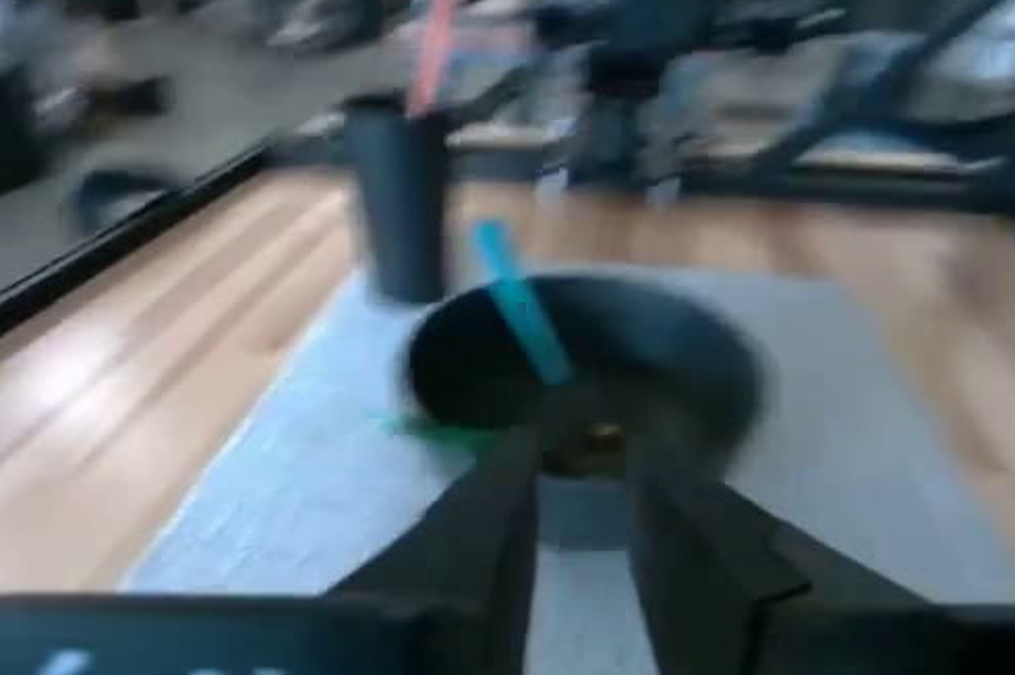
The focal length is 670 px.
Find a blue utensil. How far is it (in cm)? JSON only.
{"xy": [510, 290], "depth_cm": 32.6}
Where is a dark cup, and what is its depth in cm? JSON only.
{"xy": [394, 143], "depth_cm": 39.5}
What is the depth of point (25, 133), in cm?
313.2
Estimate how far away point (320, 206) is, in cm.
63.0
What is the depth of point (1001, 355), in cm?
42.1
